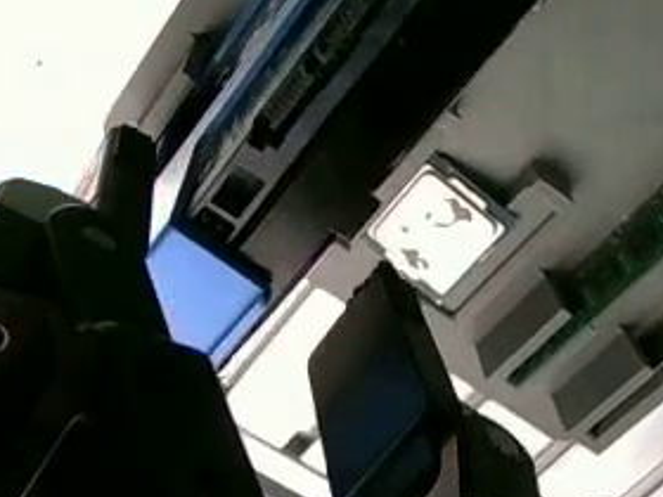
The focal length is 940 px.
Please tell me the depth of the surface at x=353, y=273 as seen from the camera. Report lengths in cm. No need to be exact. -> 32
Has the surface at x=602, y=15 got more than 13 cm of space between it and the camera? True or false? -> true
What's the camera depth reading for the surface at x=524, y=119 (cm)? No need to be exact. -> 31
